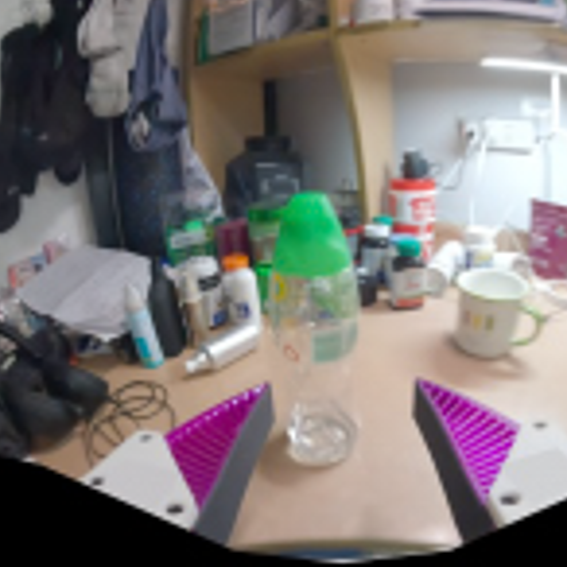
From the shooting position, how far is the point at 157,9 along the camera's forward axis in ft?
1.483

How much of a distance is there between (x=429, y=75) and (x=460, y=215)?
376mm

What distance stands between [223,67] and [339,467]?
0.752 metres

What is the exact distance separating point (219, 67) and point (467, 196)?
675mm

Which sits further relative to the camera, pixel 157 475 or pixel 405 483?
pixel 405 483

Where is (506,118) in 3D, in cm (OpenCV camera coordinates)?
(51.3, -38.7, 60.2)

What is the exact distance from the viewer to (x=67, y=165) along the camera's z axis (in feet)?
1.631

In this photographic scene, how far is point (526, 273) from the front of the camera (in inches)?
21.13

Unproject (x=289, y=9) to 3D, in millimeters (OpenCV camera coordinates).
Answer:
(-16, -542, 517)

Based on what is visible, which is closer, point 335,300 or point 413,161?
point 335,300

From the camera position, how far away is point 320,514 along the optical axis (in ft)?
0.748

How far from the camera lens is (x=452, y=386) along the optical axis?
0.344m

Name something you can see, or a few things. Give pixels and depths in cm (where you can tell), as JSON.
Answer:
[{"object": "white mug", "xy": [495, 312], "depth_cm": 34.3}, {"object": "green cap", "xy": [312, 238], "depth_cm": 21.5}, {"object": "short clear glass", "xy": [324, 429]}]

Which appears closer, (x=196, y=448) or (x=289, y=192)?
(x=196, y=448)

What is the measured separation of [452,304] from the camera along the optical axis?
514 millimetres

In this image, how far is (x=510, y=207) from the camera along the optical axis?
2.237 feet

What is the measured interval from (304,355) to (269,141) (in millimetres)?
569

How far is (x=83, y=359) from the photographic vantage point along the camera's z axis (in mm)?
467
